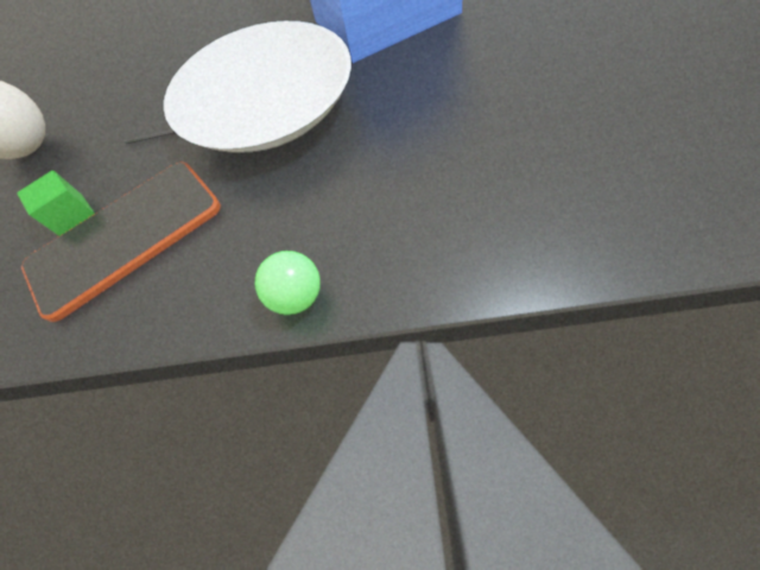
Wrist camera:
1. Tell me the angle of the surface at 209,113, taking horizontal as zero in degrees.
About 32°.
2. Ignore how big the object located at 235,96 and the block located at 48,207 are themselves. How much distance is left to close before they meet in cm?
About 9.2cm.
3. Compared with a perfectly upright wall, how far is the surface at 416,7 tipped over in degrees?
About 0°.
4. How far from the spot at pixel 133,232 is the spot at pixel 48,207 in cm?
About 6.7cm.
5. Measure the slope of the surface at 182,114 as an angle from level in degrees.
About 51°.
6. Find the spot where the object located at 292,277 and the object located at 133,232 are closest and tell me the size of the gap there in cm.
About 8.7cm.
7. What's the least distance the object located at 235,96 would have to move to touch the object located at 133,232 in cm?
About 2.3cm.
